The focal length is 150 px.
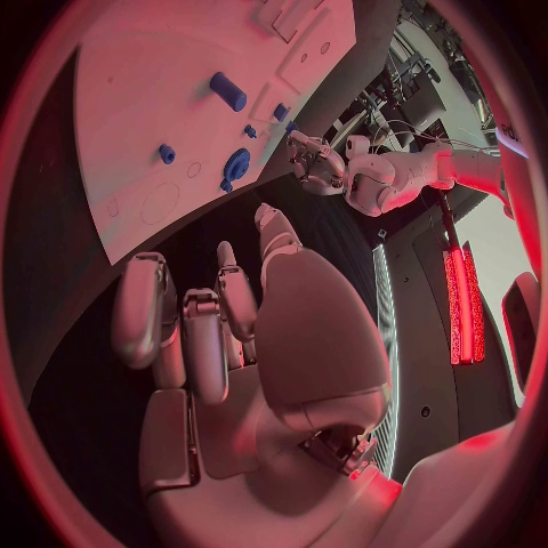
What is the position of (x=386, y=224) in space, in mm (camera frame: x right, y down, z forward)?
(2045, -692, 2198)

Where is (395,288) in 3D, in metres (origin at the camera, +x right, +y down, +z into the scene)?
(1.610, 0.151, 1.585)

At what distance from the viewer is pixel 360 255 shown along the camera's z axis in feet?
6.174

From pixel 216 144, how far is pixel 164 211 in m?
0.111

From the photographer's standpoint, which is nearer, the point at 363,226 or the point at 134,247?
the point at 134,247

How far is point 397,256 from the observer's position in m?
1.839

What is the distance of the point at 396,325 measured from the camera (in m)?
1.295

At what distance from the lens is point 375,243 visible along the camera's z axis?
237.8 centimetres

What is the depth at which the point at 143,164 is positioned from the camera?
0.333ft

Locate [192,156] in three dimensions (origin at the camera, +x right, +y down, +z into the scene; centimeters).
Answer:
(-9.6, -11.6, 15.7)

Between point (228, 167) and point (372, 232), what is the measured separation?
2.855 m

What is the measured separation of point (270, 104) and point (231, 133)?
72 millimetres

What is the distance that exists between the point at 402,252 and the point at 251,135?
255.7cm

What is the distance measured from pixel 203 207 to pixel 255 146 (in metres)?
0.146

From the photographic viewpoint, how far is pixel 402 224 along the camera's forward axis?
2061 millimetres

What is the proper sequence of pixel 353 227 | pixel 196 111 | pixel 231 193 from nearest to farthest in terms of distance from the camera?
pixel 196 111 < pixel 231 193 < pixel 353 227

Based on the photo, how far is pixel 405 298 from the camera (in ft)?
4.499

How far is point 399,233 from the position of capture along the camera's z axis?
2075 millimetres

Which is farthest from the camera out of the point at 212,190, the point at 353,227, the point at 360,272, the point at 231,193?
the point at 353,227

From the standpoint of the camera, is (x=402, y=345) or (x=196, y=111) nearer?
(x=196, y=111)

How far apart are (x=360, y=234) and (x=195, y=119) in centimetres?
261.3

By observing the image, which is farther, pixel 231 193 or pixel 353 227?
pixel 353 227

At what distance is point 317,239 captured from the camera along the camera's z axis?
124.6 centimetres
